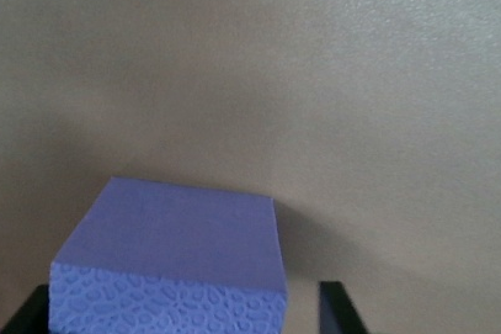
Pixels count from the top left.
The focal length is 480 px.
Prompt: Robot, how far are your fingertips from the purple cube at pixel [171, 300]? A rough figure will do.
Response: 0.04 meters

